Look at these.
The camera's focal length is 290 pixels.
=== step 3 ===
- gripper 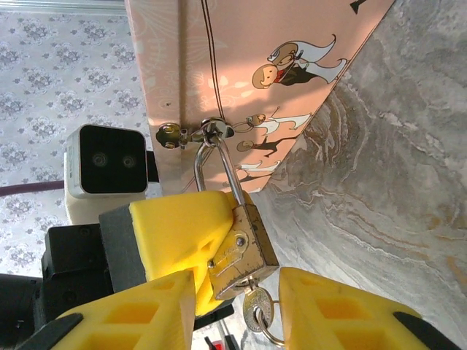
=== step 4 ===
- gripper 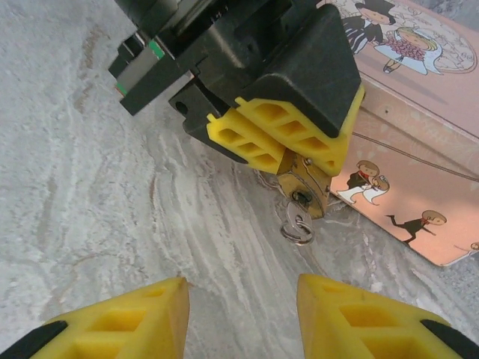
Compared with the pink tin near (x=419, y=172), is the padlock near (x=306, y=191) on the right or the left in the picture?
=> left
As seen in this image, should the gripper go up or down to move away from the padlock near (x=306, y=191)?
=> down
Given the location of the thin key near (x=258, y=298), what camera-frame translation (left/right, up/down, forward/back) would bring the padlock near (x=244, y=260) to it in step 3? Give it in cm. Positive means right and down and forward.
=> (0.5, 1.2, -0.3)
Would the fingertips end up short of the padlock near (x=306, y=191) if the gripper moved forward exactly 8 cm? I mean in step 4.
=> No.
